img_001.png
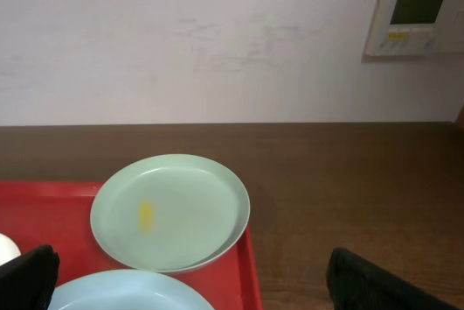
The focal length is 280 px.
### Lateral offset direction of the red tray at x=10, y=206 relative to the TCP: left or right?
Left.

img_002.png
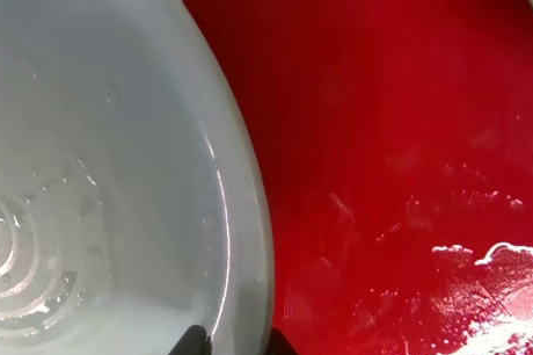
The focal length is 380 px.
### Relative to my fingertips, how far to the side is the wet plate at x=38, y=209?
Left: 5.6cm.

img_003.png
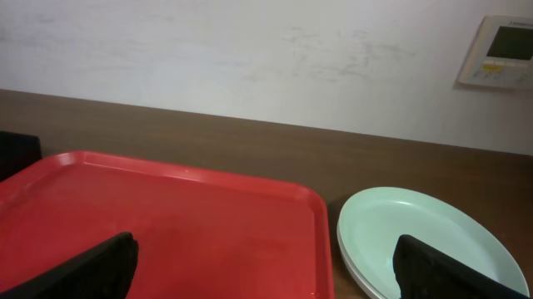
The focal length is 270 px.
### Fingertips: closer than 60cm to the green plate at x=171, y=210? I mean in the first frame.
Yes.

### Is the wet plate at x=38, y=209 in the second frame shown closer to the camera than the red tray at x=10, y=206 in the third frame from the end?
Yes.

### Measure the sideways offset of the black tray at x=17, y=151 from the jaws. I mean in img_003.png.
Left: 34.2cm.

